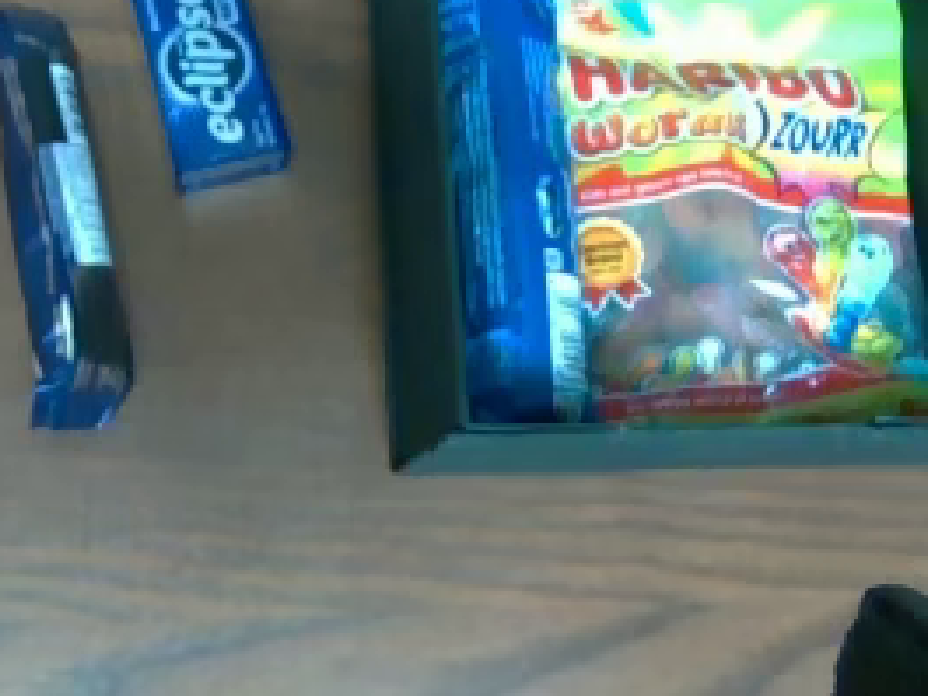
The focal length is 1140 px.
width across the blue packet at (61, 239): 28 millimetres
